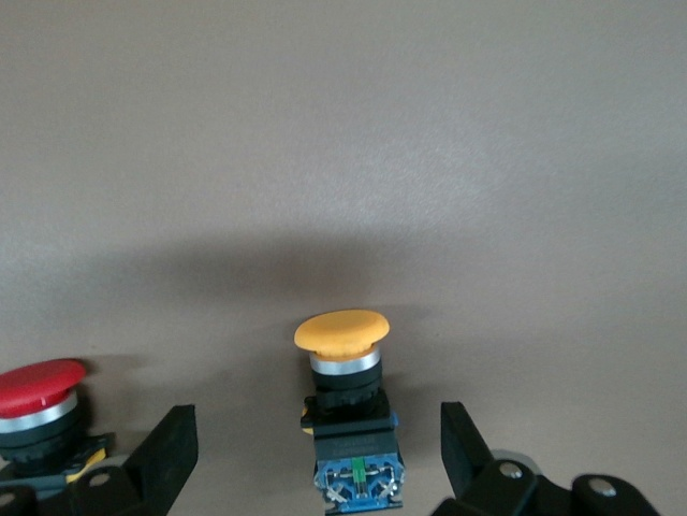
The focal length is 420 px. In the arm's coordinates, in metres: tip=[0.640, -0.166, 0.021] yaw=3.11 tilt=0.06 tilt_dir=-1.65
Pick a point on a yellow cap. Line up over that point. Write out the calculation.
Yellow cap: at (345, 333)
Going straight down, the gripper lands at: (319, 401)
Offset right in the picture ≈ 0.011 m
Offset up in the picture ≈ 0.028 m
Picture right, in the arm's axes = (cos(yaw), sin(yaw)) = (cos(3.11), sin(3.11)) = (-1.000, 0.032)
Picture up, in the arm's axes = (-sin(yaw), cos(yaw)) = (-0.032, -1.000)
Move = offset right × picture right + offset up × picture up = 0.011 × (-1.000, 0.032) + 0.028 × (-0.032, -1.000) = (-0.012, -0.028) m
Target = tip + move = (0.640, -0.166) + (-0.012, -0.028) = (0.628, -0.194) m
Distance to move = √((-0.012)² + (-0.028)²) = 0.030 m
Lined up to begin with (within 0.02 m)? 0.030 ≥ 0.02, so no
